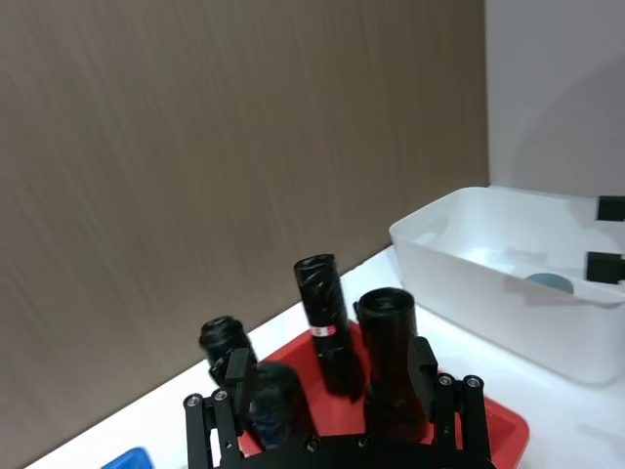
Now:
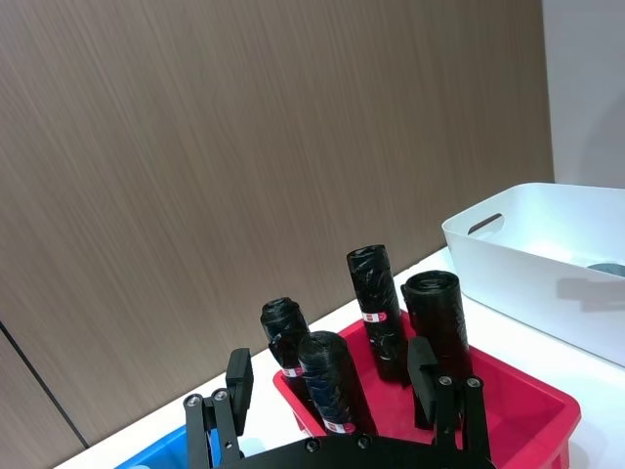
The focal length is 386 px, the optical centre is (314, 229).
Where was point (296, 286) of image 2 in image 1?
[237, 293]
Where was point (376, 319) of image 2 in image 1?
[325, 332]
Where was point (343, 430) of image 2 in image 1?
hidden
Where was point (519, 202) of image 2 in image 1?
[461, 207]
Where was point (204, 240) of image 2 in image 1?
[133, 246]
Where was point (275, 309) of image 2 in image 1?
[216, 330]
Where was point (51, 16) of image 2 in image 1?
out of view
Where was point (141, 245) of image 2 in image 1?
[55, 253]
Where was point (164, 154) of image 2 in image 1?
[84, 148]
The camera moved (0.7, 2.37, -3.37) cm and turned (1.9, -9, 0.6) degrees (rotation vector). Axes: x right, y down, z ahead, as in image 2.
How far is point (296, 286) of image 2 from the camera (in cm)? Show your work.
Match in image 1: (237, 293)
Lens distortion: small
With the camera's turn undone = (237, 293) rotated by (-1.9, 9, -0.6) degrees = (299, 305)
Shift in y = 305 - 286 = 19 px
Pixels from centre = 305 - 229 = 76 px
Depth = (focal length * move down - pixels from centre * move ahead) / shift = (386 * 2.37 - 76 * (-3.37)) / 19 = (914.82 - (-256.12)) / 19 = 1170.94 / 19 = 61.6 cm
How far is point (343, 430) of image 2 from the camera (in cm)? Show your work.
Match in image 1: hidden, so can't triangulate
Estimated depth ~ 31.3 cm
